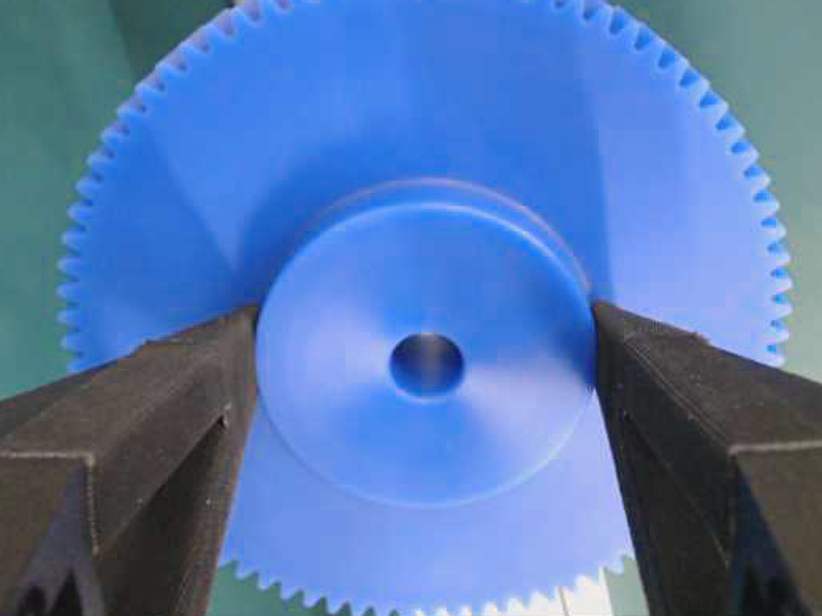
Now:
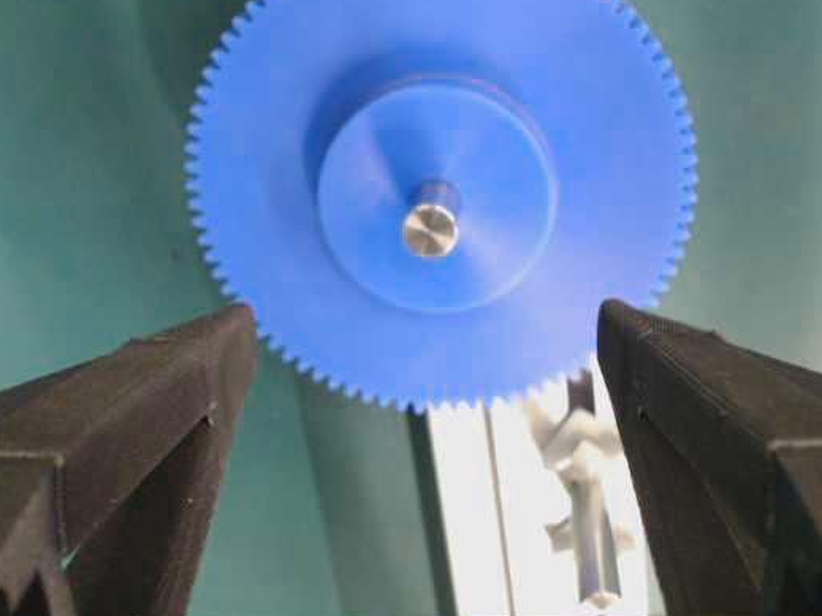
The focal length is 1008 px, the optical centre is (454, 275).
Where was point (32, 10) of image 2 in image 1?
out of view
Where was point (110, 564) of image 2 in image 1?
on the gripper
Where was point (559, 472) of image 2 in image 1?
hidden
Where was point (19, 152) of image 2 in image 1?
out of view
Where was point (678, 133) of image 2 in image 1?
moved
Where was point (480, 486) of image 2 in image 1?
hidden
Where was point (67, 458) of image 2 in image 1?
on the gripper
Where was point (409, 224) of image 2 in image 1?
moved
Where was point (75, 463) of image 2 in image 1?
on the gripper
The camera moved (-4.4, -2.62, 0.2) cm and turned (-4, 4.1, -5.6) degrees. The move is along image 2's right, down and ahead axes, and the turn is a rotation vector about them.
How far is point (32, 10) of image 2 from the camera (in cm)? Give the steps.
Match in image 1: out of view, so can't triangulate
Depth ~ 27.5 cm
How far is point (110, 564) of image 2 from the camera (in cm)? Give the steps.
Match in image 1: it moves with the camera, so can't triangulate
Depth ~ 12.8 cm
